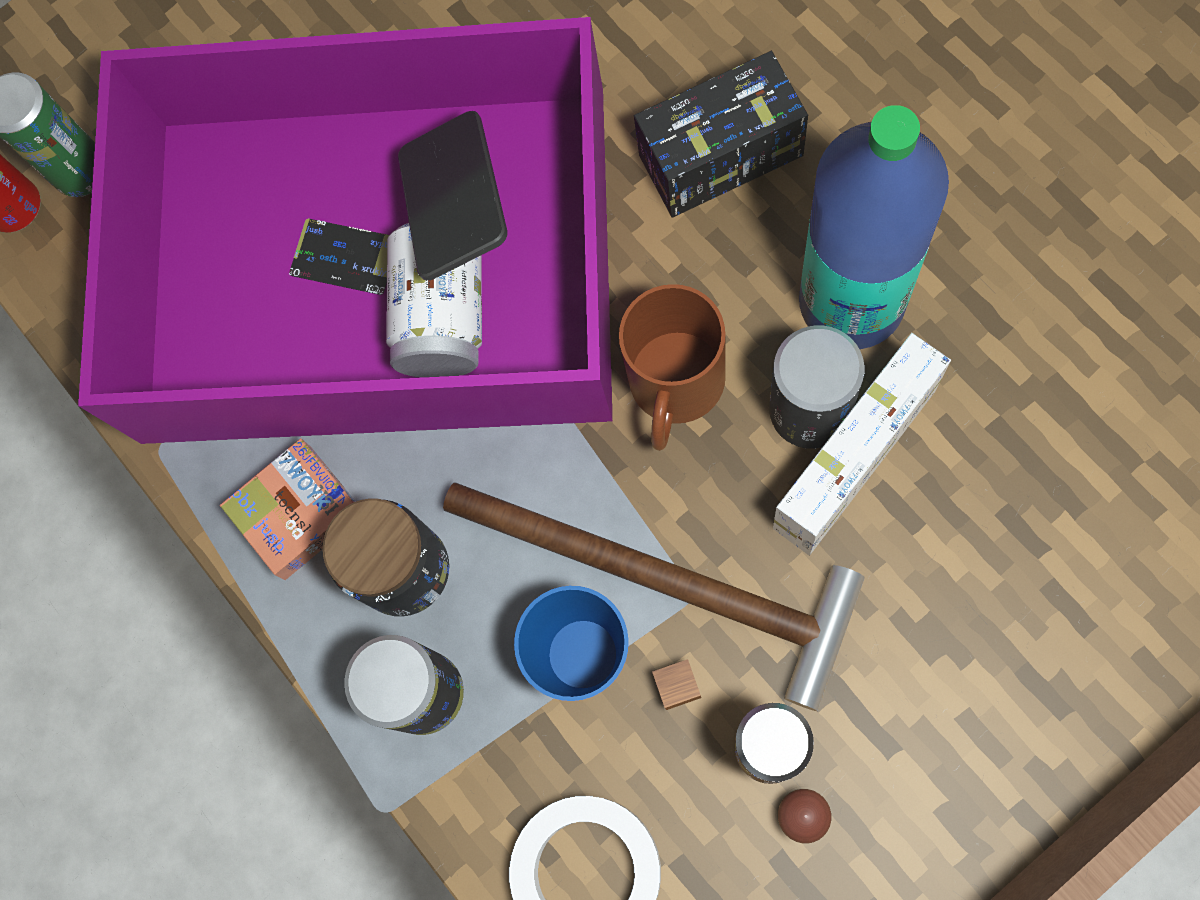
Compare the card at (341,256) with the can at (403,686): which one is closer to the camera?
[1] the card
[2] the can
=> [2] the can
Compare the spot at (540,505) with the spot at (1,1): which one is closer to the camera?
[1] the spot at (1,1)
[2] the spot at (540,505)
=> [2] the spot at (540,505)
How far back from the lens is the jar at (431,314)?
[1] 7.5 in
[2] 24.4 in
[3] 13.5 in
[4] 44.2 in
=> [4] 44.2 in
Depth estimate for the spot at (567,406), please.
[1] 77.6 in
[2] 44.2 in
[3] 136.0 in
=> [2] 44.2 in
